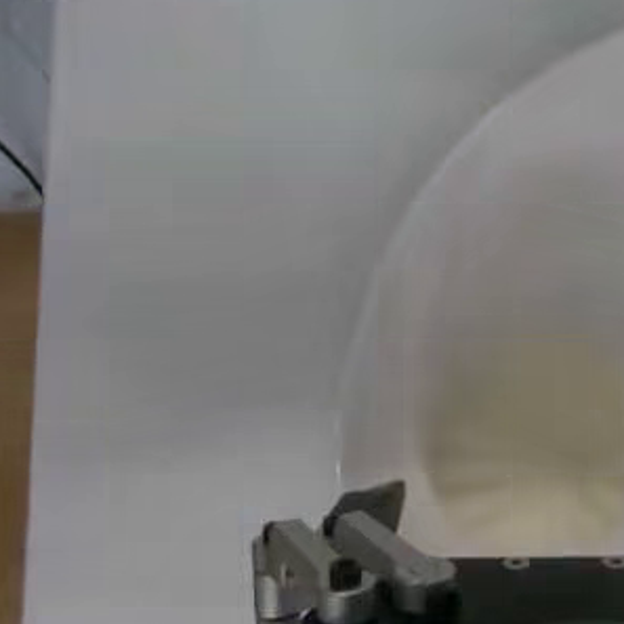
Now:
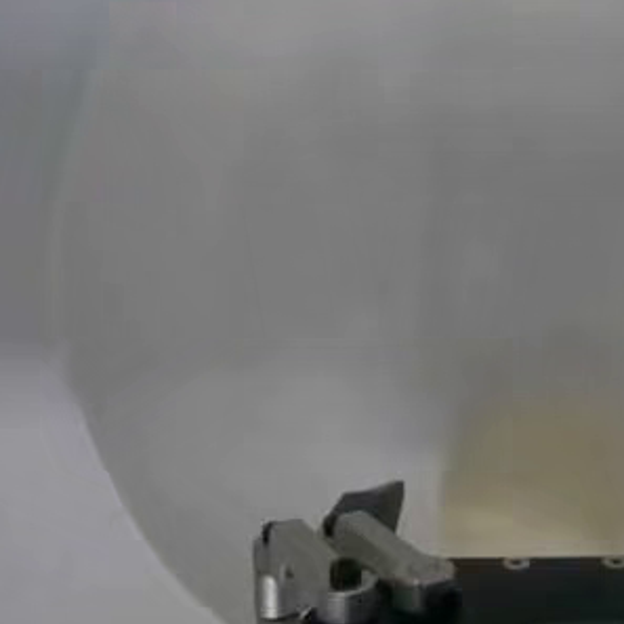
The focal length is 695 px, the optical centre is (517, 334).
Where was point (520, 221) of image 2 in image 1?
out of view
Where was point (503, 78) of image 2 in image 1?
out of view
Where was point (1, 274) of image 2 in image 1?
[276, 426]
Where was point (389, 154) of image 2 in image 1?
[613, 326]
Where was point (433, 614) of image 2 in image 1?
on the gripper
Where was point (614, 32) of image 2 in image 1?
out of view
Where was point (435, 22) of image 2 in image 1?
out of view
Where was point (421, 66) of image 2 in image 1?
out of view
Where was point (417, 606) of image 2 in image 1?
on the gripper
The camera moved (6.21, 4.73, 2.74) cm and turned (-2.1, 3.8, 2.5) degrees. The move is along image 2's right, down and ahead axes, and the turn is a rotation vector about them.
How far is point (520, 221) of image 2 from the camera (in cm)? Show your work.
Same point in image 1: out of view, so can't triangulate
Depth by eye ≈ 24.8 cm
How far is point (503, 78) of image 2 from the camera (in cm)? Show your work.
Same point in image 1: out of view, so can't triangulate
Depth by eye ≈ 24.0 cm
